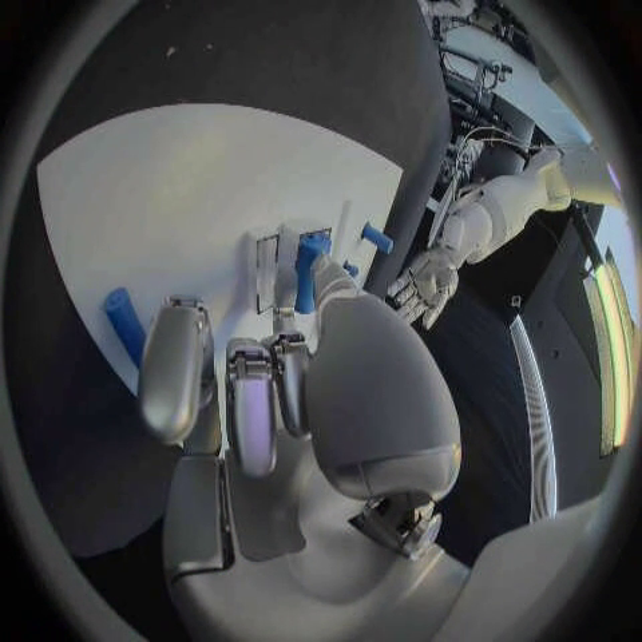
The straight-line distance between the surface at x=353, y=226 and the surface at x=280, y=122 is 14cm.
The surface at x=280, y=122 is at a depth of 9cm.
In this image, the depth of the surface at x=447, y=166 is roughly 107cm.
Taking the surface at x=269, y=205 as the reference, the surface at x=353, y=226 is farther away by 10cm.
